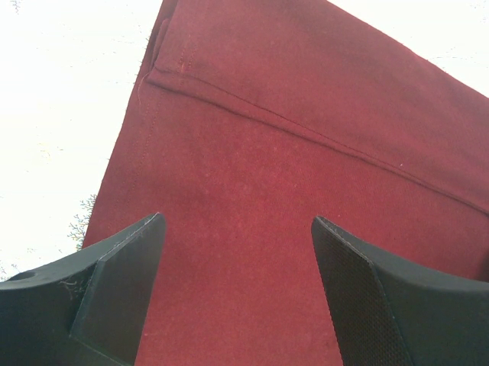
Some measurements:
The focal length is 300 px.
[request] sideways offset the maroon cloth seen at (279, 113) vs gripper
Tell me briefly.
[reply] Maybe 33mm to the right.
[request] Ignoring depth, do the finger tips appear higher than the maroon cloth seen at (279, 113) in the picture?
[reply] No.
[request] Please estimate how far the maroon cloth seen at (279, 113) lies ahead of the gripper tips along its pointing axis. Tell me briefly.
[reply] Approximately 113mm.
